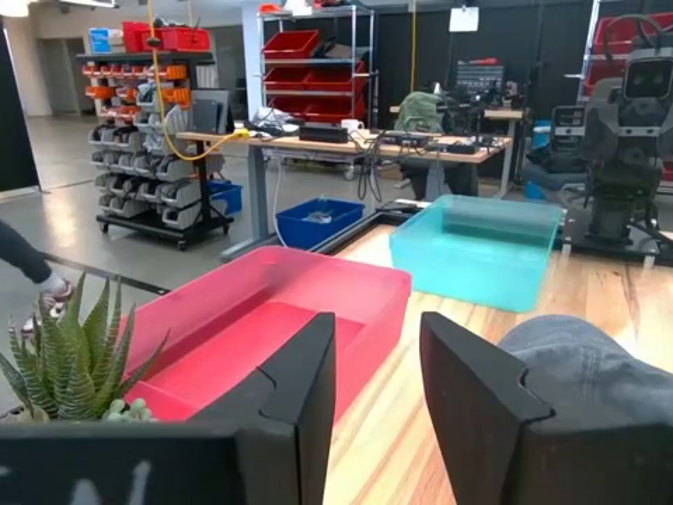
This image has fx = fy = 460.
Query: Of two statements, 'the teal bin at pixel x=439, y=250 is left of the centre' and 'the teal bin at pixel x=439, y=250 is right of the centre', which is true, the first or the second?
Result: The second
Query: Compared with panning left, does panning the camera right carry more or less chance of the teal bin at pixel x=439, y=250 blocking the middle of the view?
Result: More
